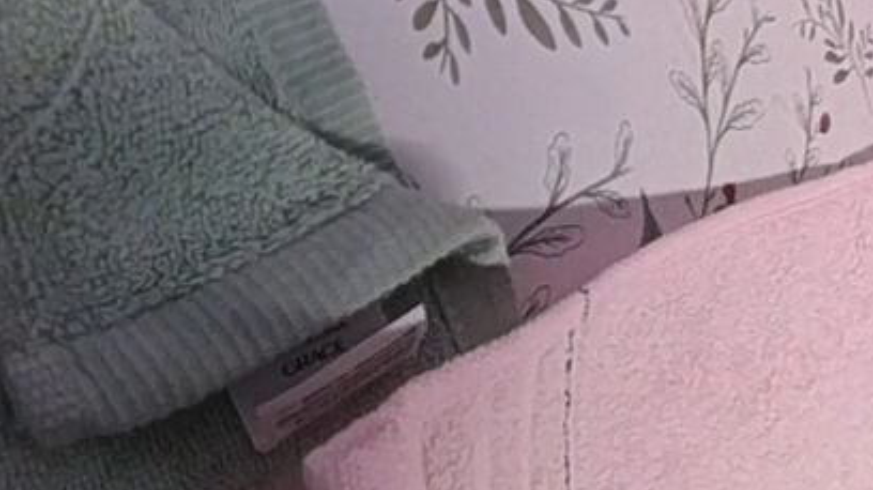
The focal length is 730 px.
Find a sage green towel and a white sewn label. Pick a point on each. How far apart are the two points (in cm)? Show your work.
Sage green towel: pixel (35, 125), depth ≈ 7.9 cm
White sewn label: pixel (296, 390), depth ≈ 9.9 cm
Gap across the image ≈ 4.6 cm
Depth gap = 9.9 − 7.9 = 2.0 cm
Total distance = √(gap across the image² + depth gap²) = √(4.6² + 2.0²) = 5.0 cm
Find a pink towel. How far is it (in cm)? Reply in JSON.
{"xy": [752, 478], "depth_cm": 16.9}
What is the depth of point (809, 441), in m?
0.181
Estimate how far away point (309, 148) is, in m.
0.115
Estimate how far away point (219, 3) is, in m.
0.117
